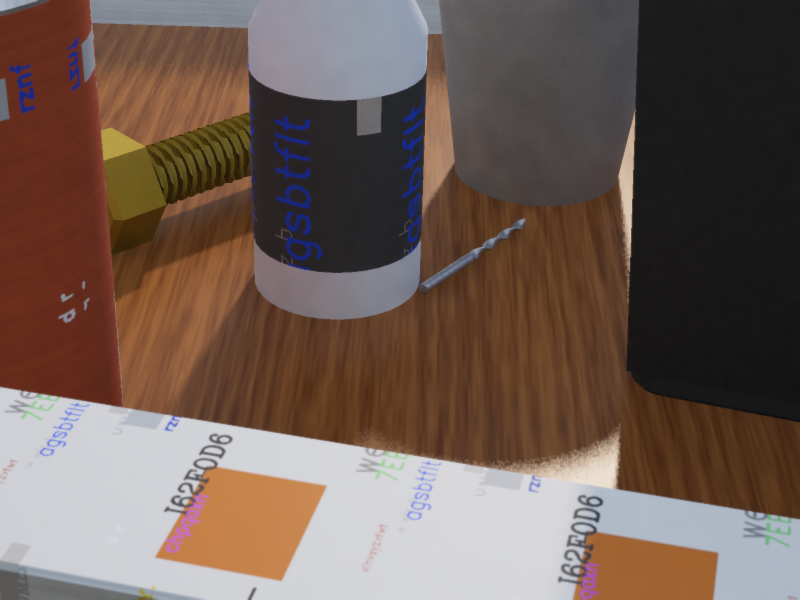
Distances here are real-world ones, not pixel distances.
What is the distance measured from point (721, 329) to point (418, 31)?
0.364 feet

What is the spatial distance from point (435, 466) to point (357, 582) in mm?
28

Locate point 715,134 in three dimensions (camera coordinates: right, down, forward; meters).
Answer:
(0.066, -0.035, 0.327)

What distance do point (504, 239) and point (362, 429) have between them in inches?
4.22

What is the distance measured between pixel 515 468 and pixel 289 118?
0.109 metres

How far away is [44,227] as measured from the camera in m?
0.331

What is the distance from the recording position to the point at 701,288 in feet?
1.203

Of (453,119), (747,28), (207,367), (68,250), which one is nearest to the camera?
(747,28)

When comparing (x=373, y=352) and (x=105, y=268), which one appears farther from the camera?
(x=373, y=352)

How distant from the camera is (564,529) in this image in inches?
8.49

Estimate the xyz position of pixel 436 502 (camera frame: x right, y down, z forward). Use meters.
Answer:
(0.005, 0.029, 0.220)

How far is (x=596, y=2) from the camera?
45.4 centimetres

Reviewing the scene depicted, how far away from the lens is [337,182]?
1.352 feet

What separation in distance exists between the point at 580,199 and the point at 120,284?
0.493 ft

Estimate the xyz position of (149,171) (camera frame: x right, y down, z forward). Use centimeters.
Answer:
(-7.3, -3.8, 45.5)

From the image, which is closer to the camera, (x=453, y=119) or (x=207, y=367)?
(x=207, y=367)

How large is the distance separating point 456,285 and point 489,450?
8.1cm

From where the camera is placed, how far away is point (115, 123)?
545 millimetres

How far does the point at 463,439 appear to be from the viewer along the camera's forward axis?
386mm

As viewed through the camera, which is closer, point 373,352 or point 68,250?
point 68,250

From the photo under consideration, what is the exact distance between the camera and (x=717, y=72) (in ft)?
1.028

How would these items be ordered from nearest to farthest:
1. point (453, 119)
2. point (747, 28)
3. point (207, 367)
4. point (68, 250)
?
1. point (747, 28)
2. point (68, 250)
3. point (207, 367)
4. point (453, 119)

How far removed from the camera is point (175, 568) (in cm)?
20.7
